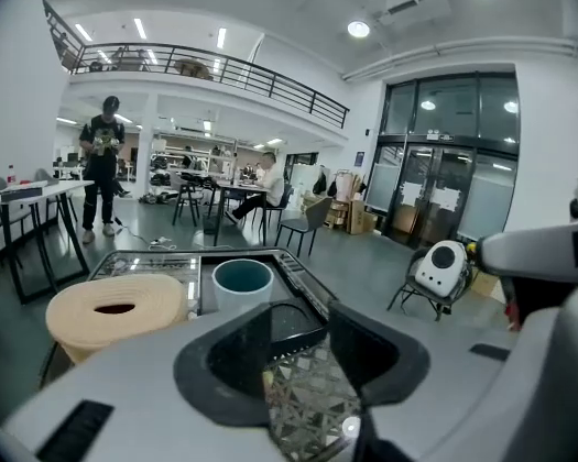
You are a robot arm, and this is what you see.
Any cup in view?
Yes
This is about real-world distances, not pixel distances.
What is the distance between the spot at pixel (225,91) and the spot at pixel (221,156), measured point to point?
151 centimeters
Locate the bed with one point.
Not found
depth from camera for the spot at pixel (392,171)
385 centimeters
